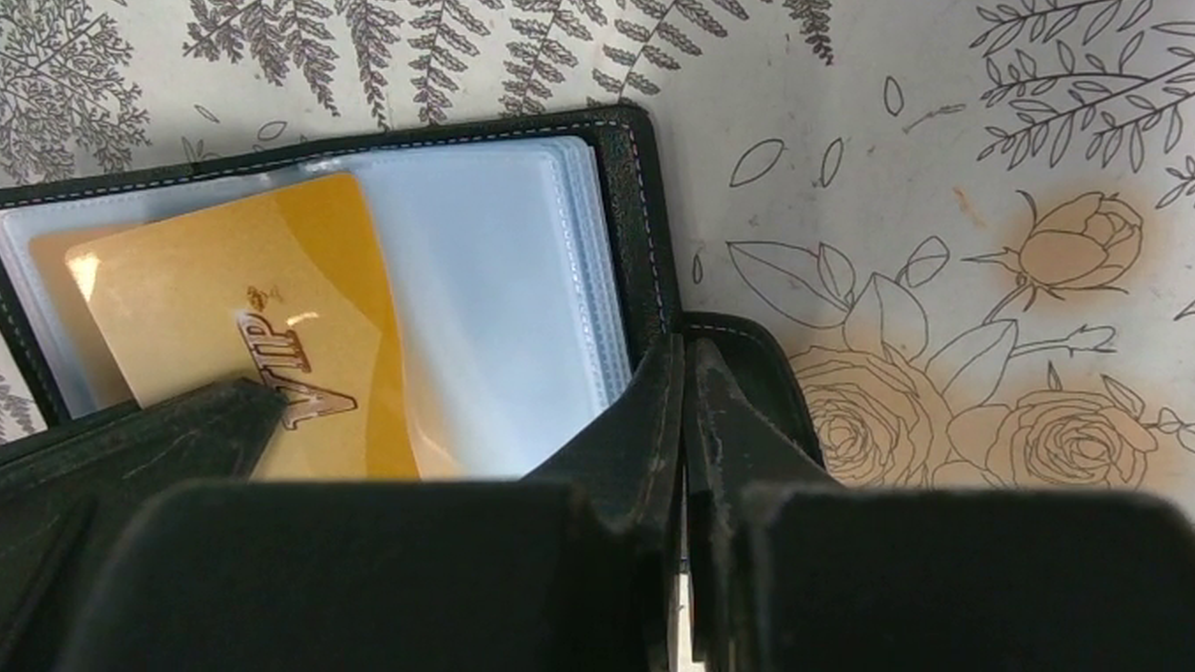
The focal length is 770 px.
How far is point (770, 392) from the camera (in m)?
0.15
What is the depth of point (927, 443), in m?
0.15
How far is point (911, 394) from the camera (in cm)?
14.4
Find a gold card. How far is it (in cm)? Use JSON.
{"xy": [233, 291], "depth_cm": 15.7}
